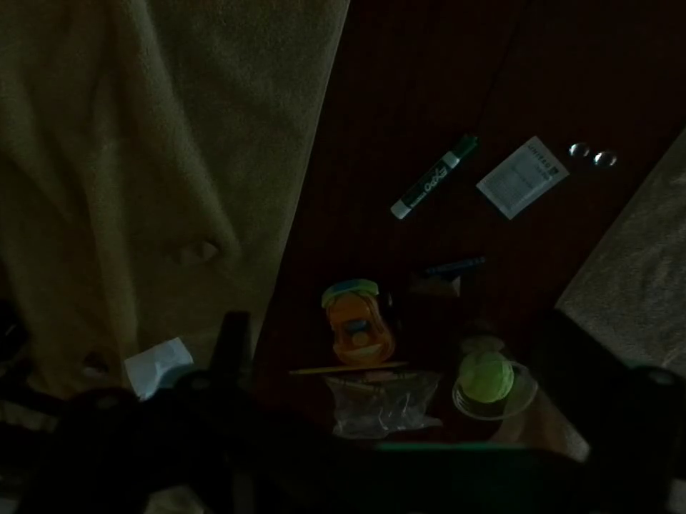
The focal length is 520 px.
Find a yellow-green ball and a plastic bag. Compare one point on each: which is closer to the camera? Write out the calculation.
Yellow-green ball: pixel (486, 372), depth: about 61.1 cm
Plastic bag: pixel (381, 397), depth: about 74.0 cm
Compare the depths: 61.1 < 74.0
Answer: yellow-green ball
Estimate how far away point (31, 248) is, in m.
0.67
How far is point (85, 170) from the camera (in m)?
0.60
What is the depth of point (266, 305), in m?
0.70
